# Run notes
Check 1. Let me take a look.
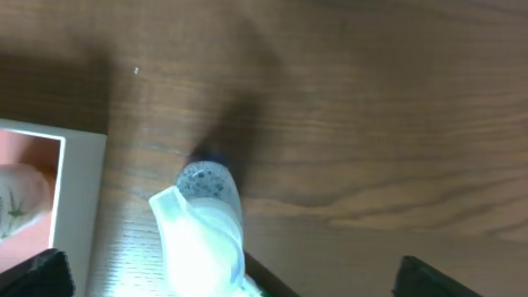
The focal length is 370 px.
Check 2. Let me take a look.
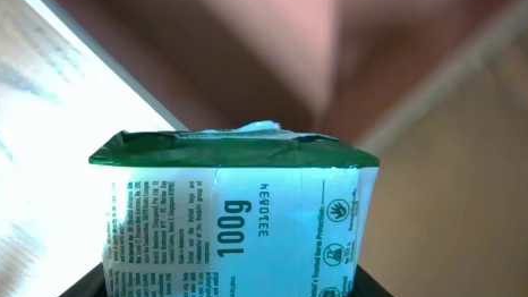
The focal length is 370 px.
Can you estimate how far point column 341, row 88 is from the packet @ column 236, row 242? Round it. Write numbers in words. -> nineteen centimetres
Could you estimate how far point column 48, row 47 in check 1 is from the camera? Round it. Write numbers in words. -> twenty-nine centimetres
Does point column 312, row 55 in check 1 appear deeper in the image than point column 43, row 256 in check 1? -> yes
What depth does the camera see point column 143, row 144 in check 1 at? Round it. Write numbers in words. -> thirty-one centimetres
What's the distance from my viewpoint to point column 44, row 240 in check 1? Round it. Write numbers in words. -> thirty centimetres
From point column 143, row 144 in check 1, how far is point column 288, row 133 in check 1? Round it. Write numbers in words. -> thirteen centimetres
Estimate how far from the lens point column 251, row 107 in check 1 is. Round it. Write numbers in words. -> thirty-two centimetres
